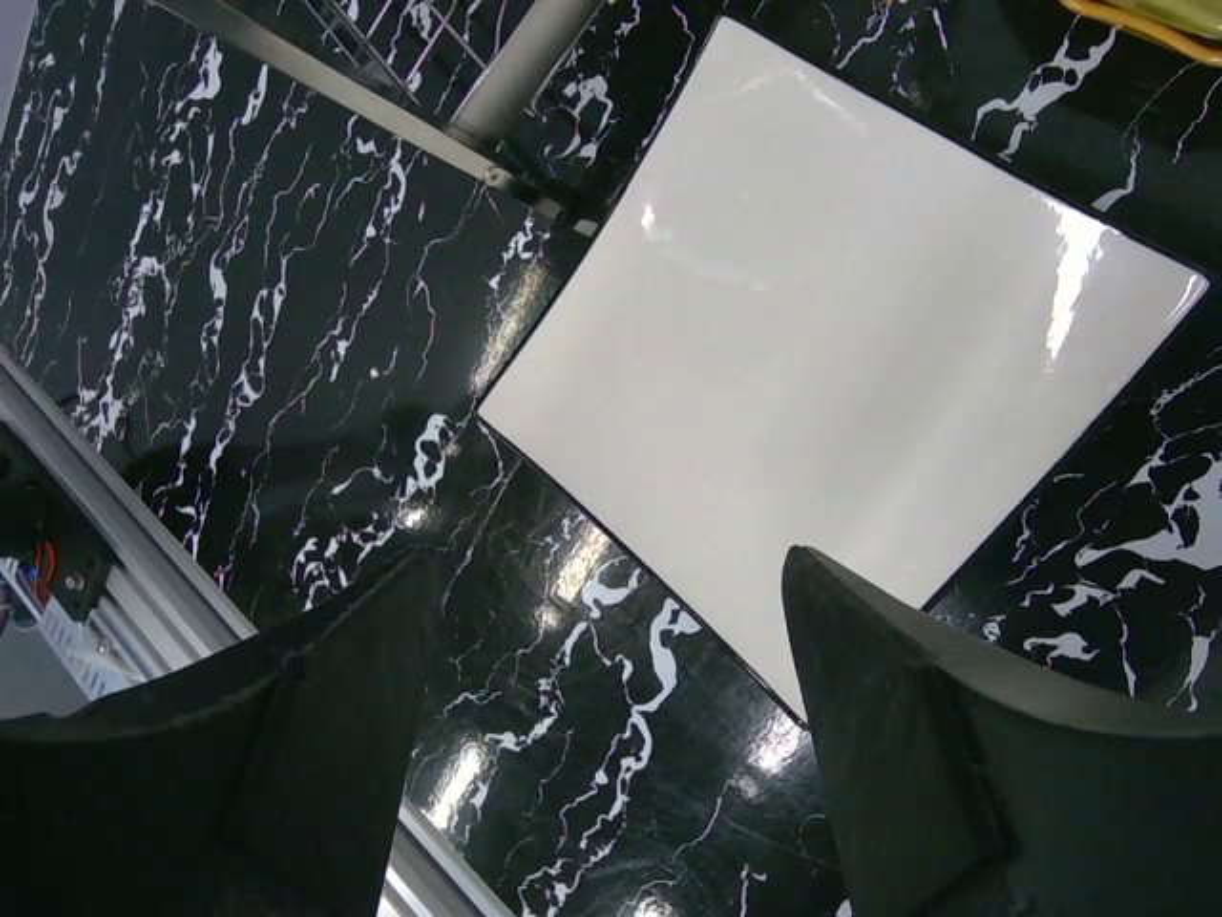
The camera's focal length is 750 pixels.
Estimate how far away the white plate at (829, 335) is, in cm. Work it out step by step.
Real size ≈ 20.5 cm
Opposite edges: (625, 543), (966, 154)
Apparent size = √((966 − 625)² + (543 − 154)²) = 517 px
Distance = focal length × real size / apparent size = 750 × 20.5 / 517 = 29.7 cm
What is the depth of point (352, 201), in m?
0.441
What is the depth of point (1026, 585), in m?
0.284
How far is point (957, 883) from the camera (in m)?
0.075
